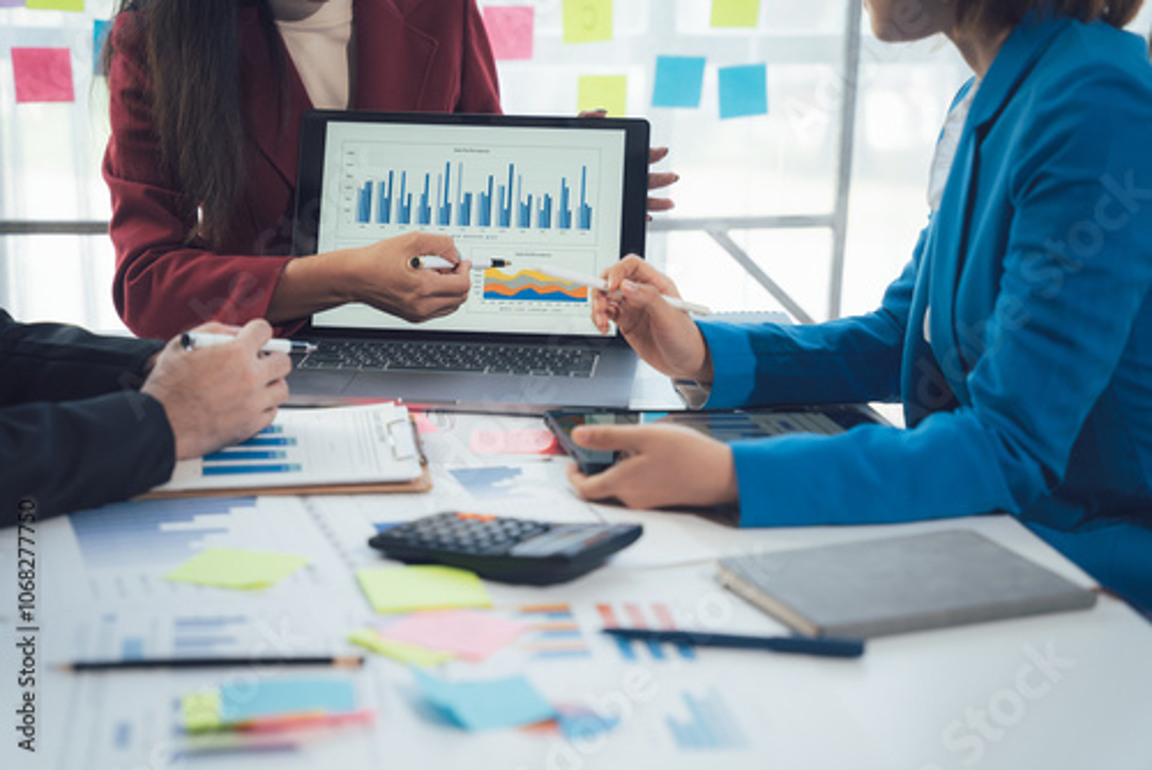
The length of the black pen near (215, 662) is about 6.6 inches.
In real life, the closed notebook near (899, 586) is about 8.4 inches long.
